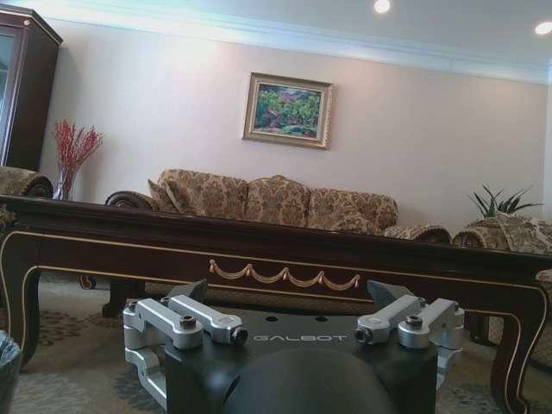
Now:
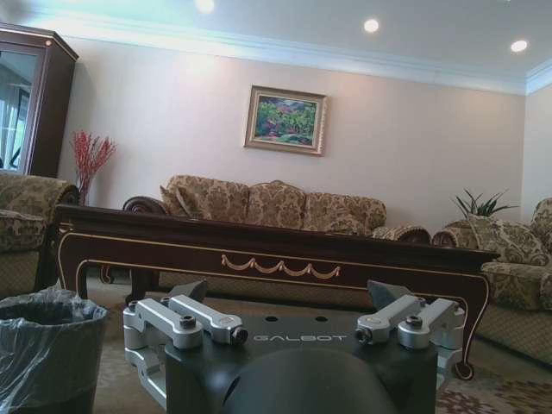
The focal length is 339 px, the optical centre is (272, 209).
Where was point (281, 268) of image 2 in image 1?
[285, 277]
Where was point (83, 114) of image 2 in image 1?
[67, 103]
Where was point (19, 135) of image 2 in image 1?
out of view
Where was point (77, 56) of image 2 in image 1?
[61, 40]
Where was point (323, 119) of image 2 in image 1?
[329, 109]
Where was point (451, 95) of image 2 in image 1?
[467, 84]
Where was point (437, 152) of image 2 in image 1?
[452, 145]
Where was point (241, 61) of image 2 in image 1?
[240, 47]
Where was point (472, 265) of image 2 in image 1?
[525, 273]
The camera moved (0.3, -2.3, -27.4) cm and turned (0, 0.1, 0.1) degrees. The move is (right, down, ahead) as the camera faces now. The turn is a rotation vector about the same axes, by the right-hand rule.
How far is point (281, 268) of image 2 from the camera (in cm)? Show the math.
Same point in image 1: (285, 277)
Lens distortion: small
Corrected for the turn = (285, 277) rotated by (0, -0.1, -0.1) degrees = (285, 277)
Parallax in y = 277 - 268 = 9 px, too small to triangulate
Estimated depth ≈ 127.5 cm
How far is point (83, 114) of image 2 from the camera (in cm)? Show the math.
Same point in image 1: (67, 103)
Lens distortion: small
Corrected for the turn = (67, 103) rotated by (0, -0.1, -0.1) degrees = (66, 103)
Parallax in x = 66 - 83 = -17 px
Pixels from centre = 66 - 272 = -206 px
Depth = (focal length · move right - pixels from centre · move ahead) / parallax = (339 · 0.3 - (-206) · (-27.4)) / (-17) = (101.7 - 5644.4) / (-17) = -5542.7 / (-17) = 326.0 cm
